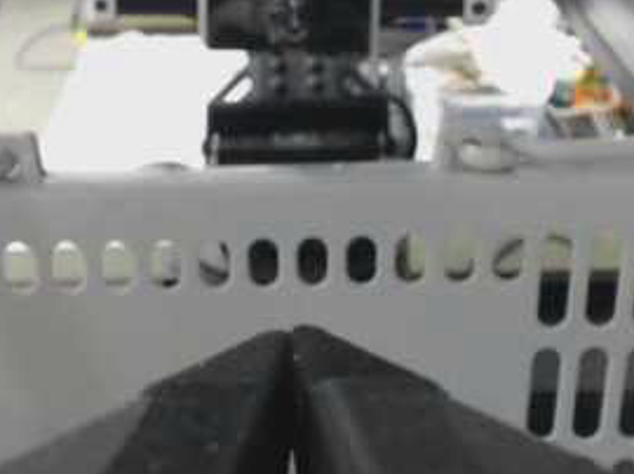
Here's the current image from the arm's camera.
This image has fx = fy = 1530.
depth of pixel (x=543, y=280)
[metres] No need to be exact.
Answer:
0.37 m.
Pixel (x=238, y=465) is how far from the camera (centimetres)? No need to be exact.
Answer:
11 cm.
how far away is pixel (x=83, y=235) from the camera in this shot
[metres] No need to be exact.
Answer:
0.38 m.
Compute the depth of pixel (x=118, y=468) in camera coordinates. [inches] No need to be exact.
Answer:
4 in.
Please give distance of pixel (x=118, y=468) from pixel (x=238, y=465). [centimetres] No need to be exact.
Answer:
1 cm.
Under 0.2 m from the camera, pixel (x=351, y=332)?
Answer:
No.
